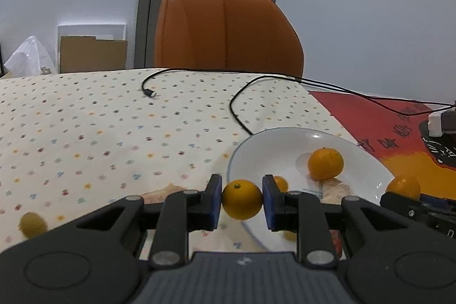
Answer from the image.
Question: Am I right that the small orange at (325, 164) is wider than 9.9 centimetres?
A. No
B. Yes
Answer: A

Question: What's the depth to the white plate at (274, 151)?
A. 19.0 centimetres
B. 30.9 centimetres
Answer: B

Question: What depth does the camera see the small orange at (325, 164) at?
A. 84.1 centimetres
B. 49.3 centimetres
C. 16.9 centimetres
D. 28.9 centimetres
Answer: D

